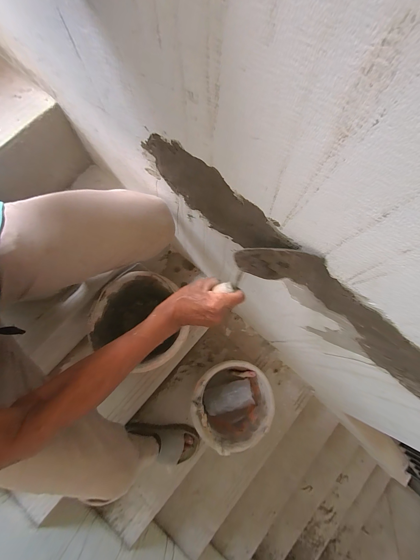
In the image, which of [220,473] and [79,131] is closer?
[79,131]

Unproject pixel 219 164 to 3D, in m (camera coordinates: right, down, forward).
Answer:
(0.011, -0.137, 0.272)

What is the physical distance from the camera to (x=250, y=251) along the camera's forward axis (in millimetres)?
315

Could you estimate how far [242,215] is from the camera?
0.325m

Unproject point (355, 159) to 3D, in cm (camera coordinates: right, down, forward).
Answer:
(10.2, -8.5, 16.4)

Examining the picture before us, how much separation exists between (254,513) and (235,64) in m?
1.558

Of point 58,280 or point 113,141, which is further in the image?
point 113,141

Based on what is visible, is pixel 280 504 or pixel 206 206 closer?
pixel 206 206

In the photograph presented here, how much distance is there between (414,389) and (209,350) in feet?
2.062

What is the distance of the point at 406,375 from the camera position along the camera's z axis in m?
0.350

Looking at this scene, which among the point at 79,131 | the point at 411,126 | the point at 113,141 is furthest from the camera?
the point at 79,131

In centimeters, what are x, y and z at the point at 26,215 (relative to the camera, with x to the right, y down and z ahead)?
(-28.7, -9.8, 34.8)

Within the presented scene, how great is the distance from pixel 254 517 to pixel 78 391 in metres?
1.289

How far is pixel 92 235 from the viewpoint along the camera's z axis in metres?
0.388

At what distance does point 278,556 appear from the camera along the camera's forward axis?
1081mm

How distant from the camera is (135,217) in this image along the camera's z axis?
42.2cm

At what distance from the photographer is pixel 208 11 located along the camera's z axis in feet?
0.518

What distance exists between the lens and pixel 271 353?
2.911ft

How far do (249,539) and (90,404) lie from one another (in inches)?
49.39

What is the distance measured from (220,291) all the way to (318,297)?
0.512 feet

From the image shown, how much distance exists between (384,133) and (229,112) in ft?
0.420

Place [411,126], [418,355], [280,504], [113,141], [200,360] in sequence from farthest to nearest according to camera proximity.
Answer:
[280,504], [200,360], [113,141], [418,355], [411,126]

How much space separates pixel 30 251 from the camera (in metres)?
0.339
